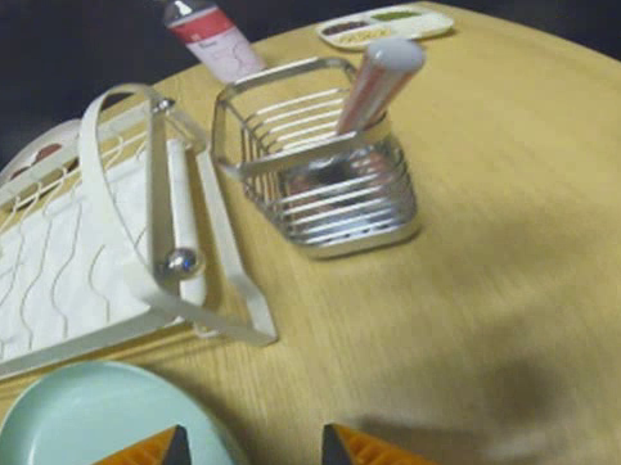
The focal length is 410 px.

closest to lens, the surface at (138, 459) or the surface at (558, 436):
The surface at (138, 459).
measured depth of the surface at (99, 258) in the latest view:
0.315 m.
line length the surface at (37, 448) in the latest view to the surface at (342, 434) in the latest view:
0.219 m.
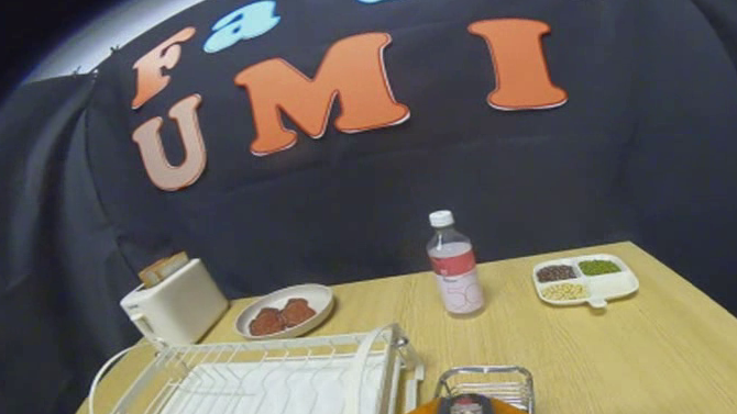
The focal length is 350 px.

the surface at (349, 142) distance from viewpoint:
0.699 m.
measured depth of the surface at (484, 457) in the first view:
0.157 m.
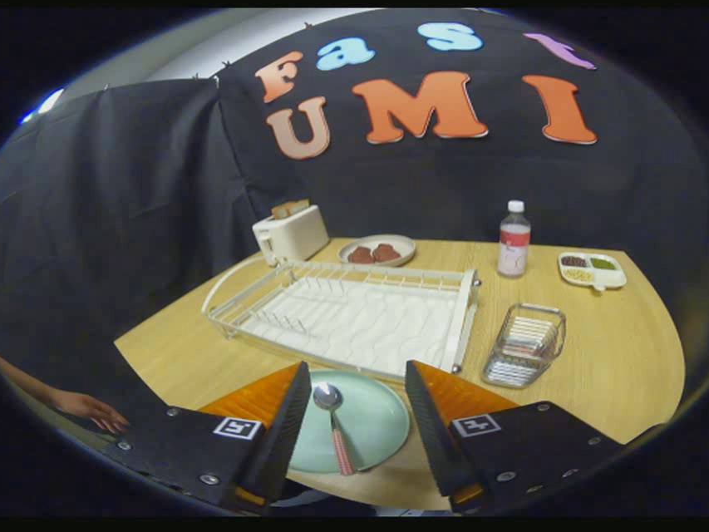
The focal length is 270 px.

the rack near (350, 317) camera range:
0.478 m.
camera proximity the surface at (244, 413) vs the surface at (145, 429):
The surface at (145, 429).
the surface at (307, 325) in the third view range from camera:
0.479 m.
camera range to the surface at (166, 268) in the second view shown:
0.621 m.
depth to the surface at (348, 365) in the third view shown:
0.347 m.
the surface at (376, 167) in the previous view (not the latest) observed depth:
0.699 m.
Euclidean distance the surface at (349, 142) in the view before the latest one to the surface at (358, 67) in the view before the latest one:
0.156 m.
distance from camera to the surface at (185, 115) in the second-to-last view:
0.756 m.
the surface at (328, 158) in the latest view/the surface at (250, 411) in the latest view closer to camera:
The surface at (250, 411) in the latest view.
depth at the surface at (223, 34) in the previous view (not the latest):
0.694 m.
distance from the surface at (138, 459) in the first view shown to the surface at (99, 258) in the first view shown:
0.255 m.
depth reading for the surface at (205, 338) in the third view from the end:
0.249 m.
